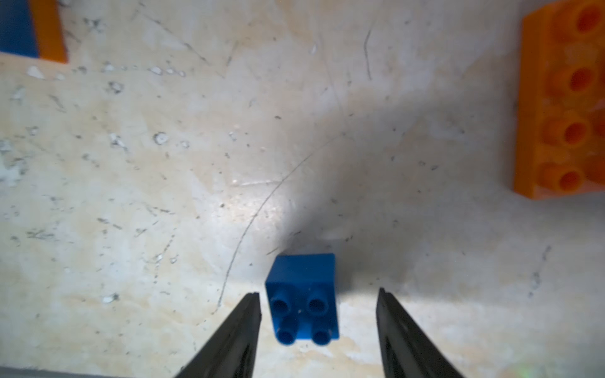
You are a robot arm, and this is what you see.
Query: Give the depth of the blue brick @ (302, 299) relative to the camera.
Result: The camera is separated from the blue brick @ (302, 299) by 3.4 inches.
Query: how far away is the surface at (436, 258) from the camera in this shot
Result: The depth of the surface at (436, 258) is 4.1 inches.
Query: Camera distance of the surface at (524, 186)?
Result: Relative to the camera, the surface at (524, 186) sits at a depth of 3.4 inches.
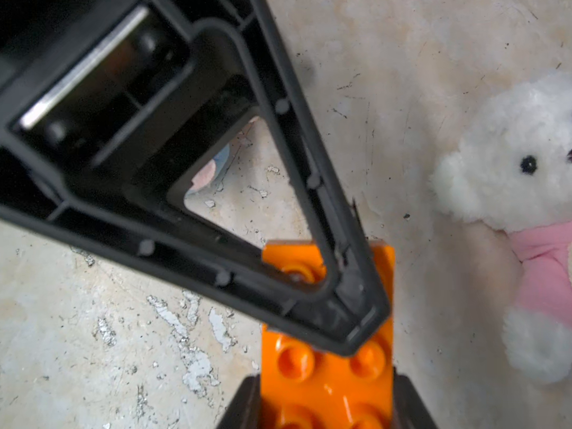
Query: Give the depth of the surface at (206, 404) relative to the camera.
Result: The camera is separated from the surface at (206, 404) by 10.6 inches.
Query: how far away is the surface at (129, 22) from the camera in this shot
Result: The depth of the surface at (129, 22) is 2.5 inches.
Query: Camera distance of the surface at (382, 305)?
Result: Relative to the camera, the surface at (382, 305) sits at a depth of 2.6 inches.
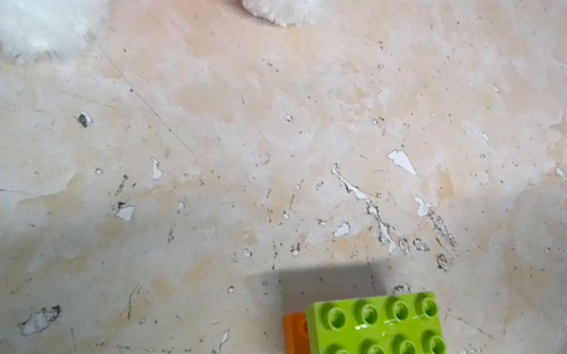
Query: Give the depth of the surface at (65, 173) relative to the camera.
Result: The camera is separated from the surface at (65, 173) by 8.8 inches.
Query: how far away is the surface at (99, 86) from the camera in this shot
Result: The depth of the surface at (99, 86) is 9.6 inches.
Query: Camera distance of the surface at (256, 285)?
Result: Relative to the camera, the surface at (256, 285) sits at a depth of 9.2 inches.
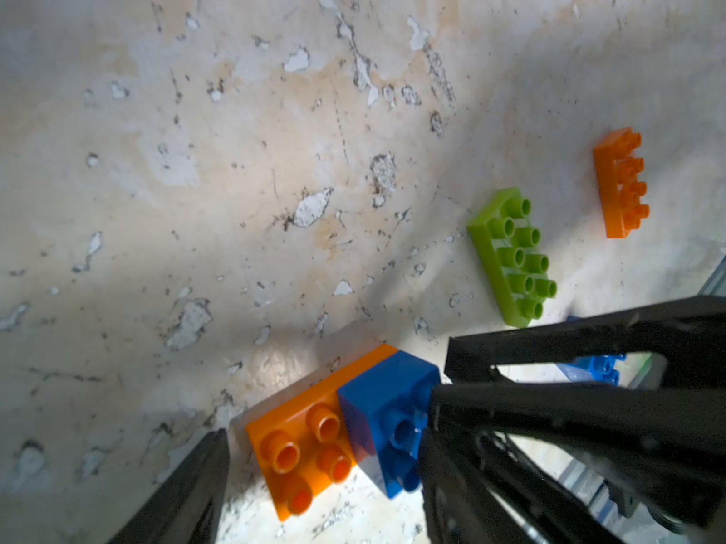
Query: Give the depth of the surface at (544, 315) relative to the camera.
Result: The camera is separated from the surface at (544, 315) by 8.1 inches.
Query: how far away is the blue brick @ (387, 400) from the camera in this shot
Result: The depth of the blue brick @ (387, 400) is 3.9 inches.
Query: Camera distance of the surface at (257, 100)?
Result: Relative to the camera, the surface at (257, 100) sits at a depth of 3.8 inches.
